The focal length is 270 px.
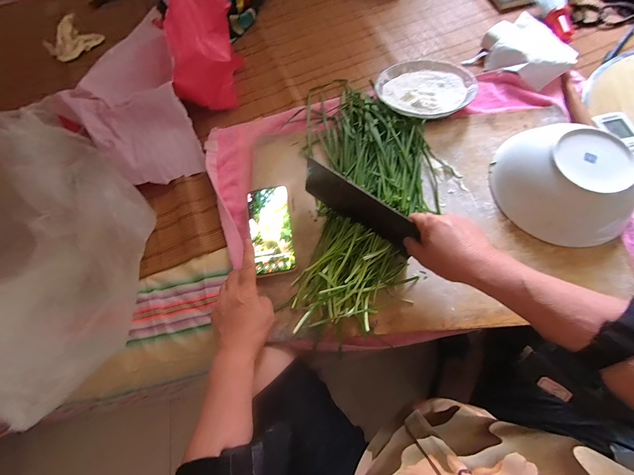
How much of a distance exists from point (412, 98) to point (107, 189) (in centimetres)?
56.1

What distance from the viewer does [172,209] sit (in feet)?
1.684

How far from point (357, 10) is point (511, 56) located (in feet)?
1.240

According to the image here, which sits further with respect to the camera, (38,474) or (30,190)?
(38,474)

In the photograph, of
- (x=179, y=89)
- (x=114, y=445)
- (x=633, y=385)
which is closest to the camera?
(x=633, y=385)

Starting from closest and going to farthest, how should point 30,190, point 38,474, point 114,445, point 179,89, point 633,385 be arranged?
point 633,385
point 30,190
point 179,89
point 38,474
point 114,445

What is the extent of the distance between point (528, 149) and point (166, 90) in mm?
644

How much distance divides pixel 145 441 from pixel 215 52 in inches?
52.52

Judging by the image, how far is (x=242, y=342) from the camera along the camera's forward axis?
343 millimetres

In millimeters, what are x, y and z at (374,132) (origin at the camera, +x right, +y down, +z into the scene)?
(99, -182, 473)

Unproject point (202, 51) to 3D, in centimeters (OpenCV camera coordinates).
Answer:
(-21.5, -34.9, 51.4)

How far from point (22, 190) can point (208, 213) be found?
0.270 metres

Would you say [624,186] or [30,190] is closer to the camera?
[624,186]

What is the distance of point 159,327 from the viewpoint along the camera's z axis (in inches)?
17.19

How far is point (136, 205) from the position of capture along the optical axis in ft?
1.509

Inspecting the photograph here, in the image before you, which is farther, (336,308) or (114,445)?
(114,445)

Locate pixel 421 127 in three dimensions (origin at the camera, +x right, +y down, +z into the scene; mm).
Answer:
(183, -192, 476)

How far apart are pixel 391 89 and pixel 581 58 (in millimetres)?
404

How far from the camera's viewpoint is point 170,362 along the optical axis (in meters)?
0.440

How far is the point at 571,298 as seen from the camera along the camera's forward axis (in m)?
0.254

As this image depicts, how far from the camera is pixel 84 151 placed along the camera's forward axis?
0.473 m

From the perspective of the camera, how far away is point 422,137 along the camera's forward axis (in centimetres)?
47.9

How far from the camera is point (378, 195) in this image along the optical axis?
43.4cm
